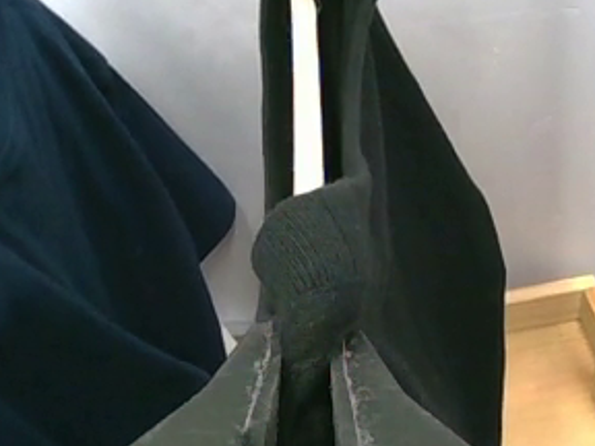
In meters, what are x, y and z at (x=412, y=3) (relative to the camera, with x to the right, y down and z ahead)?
(0.085, -0.161, 0.598)

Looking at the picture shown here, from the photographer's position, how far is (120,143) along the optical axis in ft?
1.89

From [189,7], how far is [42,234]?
0.27 metres

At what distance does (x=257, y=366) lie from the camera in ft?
0.39

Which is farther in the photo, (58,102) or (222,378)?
(58,102)

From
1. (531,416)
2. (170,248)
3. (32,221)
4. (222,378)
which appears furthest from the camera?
(531,416)

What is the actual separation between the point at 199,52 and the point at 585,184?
13.61 inches

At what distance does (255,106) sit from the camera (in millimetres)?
681

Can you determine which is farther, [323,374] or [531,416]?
[531,416]

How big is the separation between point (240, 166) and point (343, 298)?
60.1 cm

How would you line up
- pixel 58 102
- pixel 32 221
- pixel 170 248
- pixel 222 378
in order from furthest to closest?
pixel 170 248 → pixel 58 102 → pixel 32 221 → pixel 222 378

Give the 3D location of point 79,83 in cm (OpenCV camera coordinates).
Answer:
(-14.3, -9.2, 54.0)

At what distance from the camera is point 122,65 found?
66.5 centimetres

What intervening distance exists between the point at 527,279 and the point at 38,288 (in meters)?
0.54

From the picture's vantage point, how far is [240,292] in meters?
0.85

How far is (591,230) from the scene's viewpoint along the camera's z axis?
73.2cm

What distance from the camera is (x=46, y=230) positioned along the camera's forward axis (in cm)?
43.6

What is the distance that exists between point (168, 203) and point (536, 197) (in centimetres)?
32.1

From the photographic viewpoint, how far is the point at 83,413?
0.38 metres

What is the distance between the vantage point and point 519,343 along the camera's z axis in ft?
2.53

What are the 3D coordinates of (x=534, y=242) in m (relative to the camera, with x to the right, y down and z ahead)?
(0.221, 0.018, 0.751)

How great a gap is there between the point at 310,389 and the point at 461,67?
1.786 ft

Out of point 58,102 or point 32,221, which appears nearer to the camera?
point 32,221
